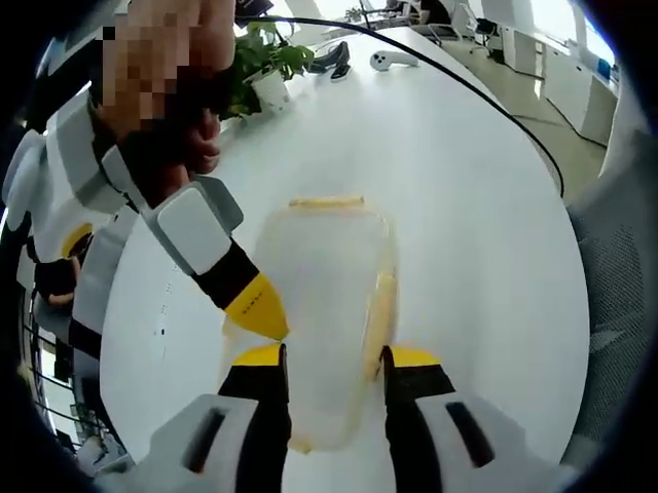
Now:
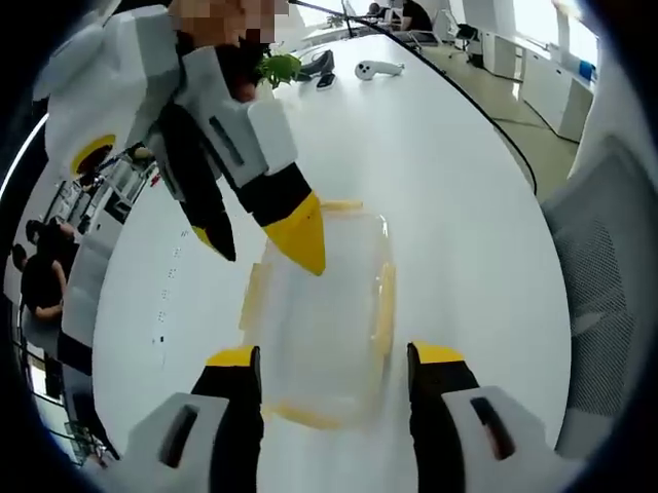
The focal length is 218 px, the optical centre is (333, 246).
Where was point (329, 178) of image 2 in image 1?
[335, 171]
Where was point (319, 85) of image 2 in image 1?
[333, 76]
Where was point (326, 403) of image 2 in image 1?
[310, 412]
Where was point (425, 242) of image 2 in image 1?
[433, 246]
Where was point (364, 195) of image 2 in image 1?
[370, 190]
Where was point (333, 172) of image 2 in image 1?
[340, 165]
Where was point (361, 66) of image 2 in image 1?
[376, 56]
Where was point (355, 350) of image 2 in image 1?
[344, 362]
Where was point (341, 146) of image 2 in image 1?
[351, 138]
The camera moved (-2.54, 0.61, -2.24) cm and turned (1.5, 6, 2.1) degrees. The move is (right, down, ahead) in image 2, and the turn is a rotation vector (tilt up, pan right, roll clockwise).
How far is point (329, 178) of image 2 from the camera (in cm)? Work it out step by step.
In image 1: (335, 171)
Lens distortion: small
With the camera's turn undone = (335, 171) rotated by (-1.5, -6, -2.1) degrees = (310, 177)
Shift in x = 310 - 329 = -19 px
Pixels from centre = 310 - 333 = -23 px
Depth = (focal length * move right - pixels from centre * move ahead) / shift = (218 * (-2.54) - (-23) * (-2.24)) / (-19) = (-553.72 - 51.52) / (-19) = -605.24 / (-19) = 31.9 cm
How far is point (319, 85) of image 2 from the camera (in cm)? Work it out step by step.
In image 1: (333, 76)
Lens distortion: too large to triangulate
Depth: about 49.2 cm
